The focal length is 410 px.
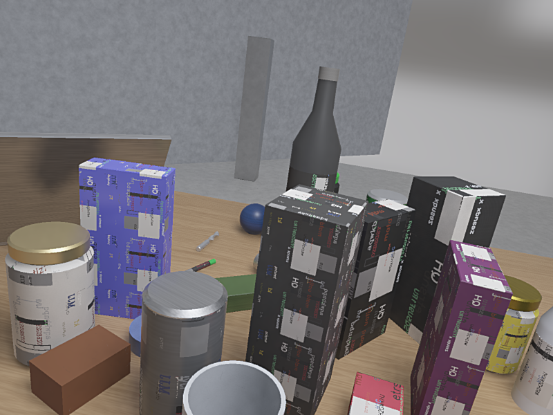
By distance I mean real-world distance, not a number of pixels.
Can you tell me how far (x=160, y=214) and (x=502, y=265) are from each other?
64.2 cm

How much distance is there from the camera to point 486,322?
0.316 meters

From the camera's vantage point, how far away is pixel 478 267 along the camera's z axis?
340 mm

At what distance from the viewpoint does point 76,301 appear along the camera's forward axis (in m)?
0.379

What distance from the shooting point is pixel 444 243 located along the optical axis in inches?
18.27

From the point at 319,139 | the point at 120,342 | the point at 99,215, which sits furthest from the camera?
the point at 319,139

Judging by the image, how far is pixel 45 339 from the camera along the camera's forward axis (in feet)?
1.229

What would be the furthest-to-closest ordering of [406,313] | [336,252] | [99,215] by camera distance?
[406,313] > [99,215] > [336,252]

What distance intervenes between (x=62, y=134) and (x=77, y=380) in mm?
290

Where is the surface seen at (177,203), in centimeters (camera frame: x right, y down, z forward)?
(-20.4, -0.9, 85.8)

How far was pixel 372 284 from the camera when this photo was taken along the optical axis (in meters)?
0.450

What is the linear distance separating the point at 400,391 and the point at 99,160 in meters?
0.376

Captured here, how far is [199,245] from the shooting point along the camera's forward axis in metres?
0.664

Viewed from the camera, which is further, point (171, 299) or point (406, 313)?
point (406, 313)

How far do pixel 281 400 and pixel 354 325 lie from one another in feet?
0.620

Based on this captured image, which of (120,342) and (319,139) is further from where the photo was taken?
(319,139)

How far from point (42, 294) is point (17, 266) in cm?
3.2

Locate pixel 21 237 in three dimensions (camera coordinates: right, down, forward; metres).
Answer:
(-0.225, 0.027, 0.366)

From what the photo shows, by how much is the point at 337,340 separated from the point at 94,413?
0.737ft

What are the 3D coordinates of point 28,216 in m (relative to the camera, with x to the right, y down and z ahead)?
(-0.343, 0.012, 0.574)

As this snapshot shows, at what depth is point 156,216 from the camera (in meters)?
0.435

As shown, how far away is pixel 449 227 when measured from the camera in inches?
17.98

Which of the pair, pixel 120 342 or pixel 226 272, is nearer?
pixel 120 342
